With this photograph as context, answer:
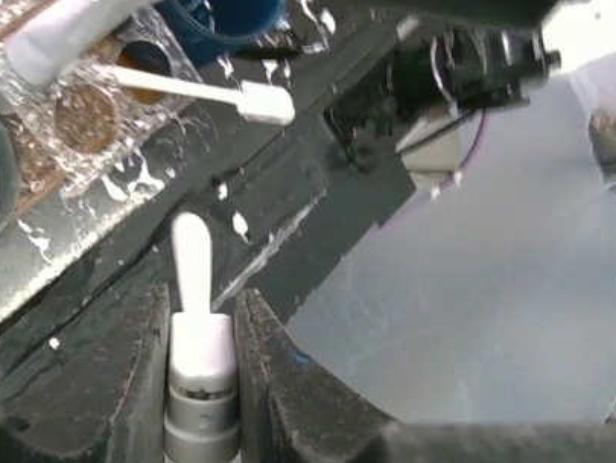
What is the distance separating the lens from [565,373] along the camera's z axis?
2.504 ft

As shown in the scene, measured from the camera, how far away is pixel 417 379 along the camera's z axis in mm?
616

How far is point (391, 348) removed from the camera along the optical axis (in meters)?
0.60

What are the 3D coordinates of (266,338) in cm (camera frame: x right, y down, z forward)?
(-0.7, 1.8, 10.9)

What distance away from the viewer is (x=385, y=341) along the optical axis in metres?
0.60

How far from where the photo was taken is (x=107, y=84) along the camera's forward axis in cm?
33.5

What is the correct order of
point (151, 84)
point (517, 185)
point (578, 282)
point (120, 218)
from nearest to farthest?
point (151, 84)
point (120, 218)
point (517, 185)
point (578, 282)

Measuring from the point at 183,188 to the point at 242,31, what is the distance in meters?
0.13

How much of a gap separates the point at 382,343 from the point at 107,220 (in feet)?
0.90

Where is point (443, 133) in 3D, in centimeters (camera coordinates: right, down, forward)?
(12.8, -9.6, 66.2)

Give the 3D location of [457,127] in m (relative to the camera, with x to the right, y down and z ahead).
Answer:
(0.144, -0.103, 0.675)

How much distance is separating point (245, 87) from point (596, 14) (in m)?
0.29

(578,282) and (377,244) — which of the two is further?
(578,282)

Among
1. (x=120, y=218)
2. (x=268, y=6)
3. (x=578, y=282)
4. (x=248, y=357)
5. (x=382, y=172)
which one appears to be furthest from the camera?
(x=578, y=282)

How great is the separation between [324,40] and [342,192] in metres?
0.14

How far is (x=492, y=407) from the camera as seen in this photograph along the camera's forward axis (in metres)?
0.68

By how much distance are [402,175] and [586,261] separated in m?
0.30

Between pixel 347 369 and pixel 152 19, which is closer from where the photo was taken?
pixel 152 19

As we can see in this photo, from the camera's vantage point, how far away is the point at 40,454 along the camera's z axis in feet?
0.13

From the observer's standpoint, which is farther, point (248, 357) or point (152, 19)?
point (152, 19)

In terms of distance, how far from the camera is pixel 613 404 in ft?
2.68

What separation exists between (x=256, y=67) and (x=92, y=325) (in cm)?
24.4

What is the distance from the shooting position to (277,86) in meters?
0.54
